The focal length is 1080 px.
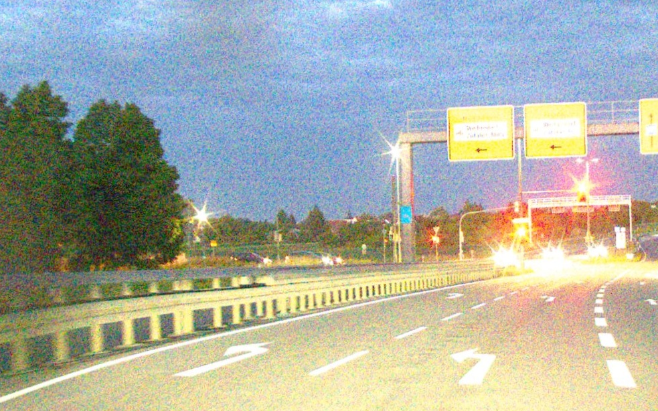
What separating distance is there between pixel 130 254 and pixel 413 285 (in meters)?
33.9

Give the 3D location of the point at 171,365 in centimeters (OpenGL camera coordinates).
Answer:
(-214, -210, -1503)

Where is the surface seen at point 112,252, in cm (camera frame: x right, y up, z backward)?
(-1455, -307, -7512)

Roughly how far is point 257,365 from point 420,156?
34284 mm

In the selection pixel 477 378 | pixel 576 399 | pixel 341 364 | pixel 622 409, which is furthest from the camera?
pixel 341 364

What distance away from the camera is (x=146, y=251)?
75.8 metres

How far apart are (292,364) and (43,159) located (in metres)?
47.4

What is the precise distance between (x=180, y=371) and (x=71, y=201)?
58.5m

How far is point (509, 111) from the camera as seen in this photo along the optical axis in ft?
165

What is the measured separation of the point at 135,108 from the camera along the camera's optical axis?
257ft

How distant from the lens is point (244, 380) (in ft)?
44.2

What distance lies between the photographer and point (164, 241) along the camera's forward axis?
249 ft

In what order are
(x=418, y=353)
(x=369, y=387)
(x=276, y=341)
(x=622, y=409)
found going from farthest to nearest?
1. (x=276, y=341)
2. (x=418, y=353)
3. (x=369, y=387)
4. (x=622, y=409)

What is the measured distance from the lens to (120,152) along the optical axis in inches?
3029

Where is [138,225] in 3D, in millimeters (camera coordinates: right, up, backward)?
(-12743, -1342, -74667)

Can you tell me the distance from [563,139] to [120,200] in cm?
3686

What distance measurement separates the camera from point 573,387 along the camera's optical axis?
12.8m

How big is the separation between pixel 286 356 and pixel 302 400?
498cm

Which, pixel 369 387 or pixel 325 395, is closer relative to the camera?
pixel 325 395

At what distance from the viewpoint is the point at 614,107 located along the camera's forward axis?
47641 mm

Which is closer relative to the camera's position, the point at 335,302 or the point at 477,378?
the point at 477,378

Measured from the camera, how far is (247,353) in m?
17.1

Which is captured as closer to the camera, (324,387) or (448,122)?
(324,387)
